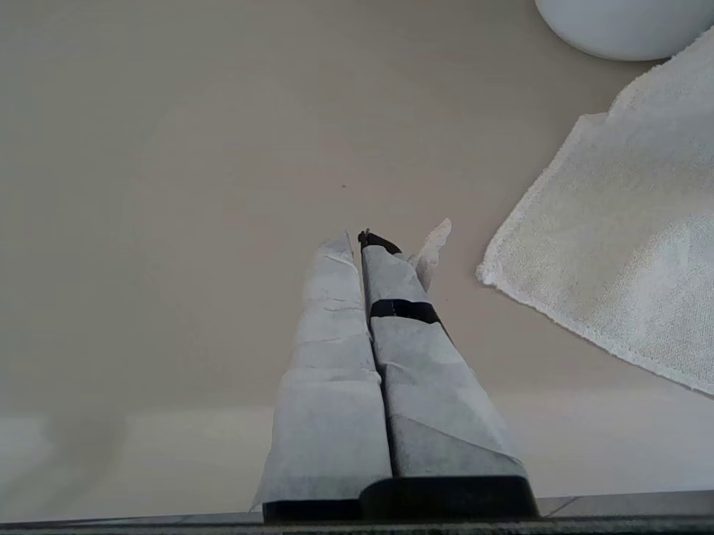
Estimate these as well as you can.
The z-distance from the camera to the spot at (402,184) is 29.5 centimetres.
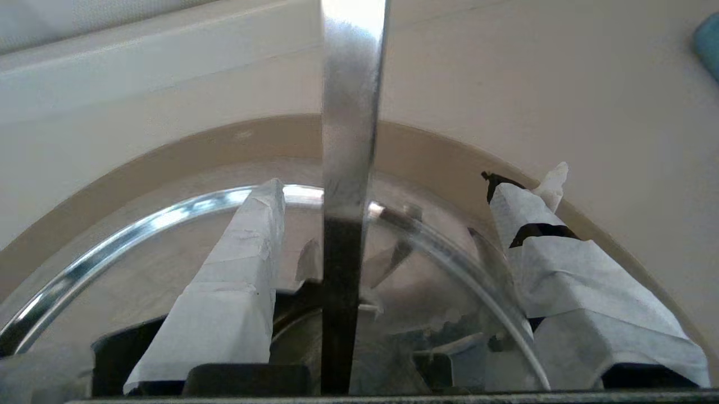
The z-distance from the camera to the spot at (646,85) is 17.5 centimetres.
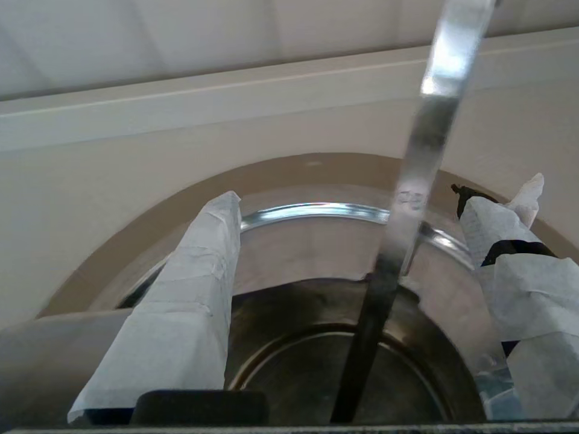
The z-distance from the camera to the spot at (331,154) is 24.4 centimetres.
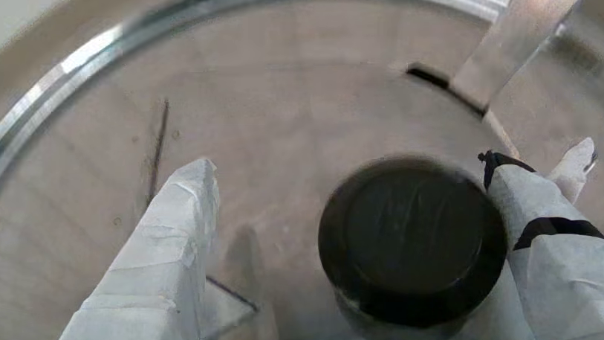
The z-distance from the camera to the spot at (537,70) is 16.3 centimetres.
